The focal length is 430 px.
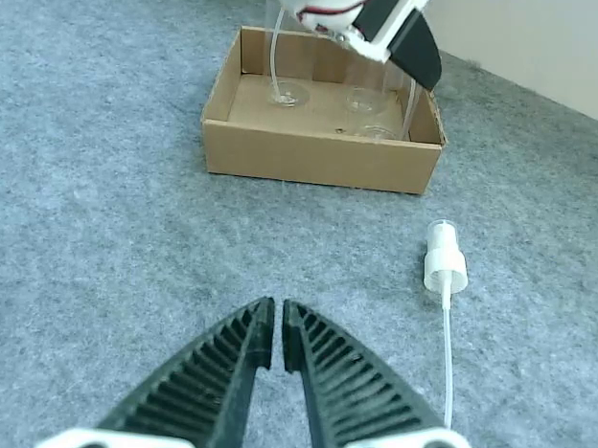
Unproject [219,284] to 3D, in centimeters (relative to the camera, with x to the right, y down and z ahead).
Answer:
(-4.3, 3.3, 23.6)

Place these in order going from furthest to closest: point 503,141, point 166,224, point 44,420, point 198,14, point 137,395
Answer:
1. point 198,14
2. point 503,141
3. point 166,224
4. point 44,420
5. point 137,395

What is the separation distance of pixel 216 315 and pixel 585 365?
0.191m

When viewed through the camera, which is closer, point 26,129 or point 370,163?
point 370,163

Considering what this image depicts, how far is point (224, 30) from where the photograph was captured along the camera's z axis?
18.40 inches

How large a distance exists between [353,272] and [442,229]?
2.34 inches

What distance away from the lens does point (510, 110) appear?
0.394 metres

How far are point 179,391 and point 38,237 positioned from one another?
0.673ft

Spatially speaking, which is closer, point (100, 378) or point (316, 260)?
point (100, 378)

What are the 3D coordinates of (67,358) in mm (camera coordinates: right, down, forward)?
(-106, 62, 201)

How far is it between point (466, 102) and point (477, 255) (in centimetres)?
19.2

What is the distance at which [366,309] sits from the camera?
23.3 centimetres

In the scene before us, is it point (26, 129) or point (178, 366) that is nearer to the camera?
point (178, 366)

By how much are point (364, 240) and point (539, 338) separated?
108 millimetres

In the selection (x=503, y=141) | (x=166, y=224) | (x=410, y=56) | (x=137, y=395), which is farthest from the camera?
(x=503, y=141)

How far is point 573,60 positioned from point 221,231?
358 millimetres

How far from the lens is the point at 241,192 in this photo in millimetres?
289

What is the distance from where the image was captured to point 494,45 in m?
0.435

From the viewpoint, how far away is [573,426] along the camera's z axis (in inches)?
7.71

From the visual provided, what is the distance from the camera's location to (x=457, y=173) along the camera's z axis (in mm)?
322

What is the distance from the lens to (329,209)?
0.285 m

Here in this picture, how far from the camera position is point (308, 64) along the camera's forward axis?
0.378 metres

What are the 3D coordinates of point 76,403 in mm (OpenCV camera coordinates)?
(-96, 77, 188)
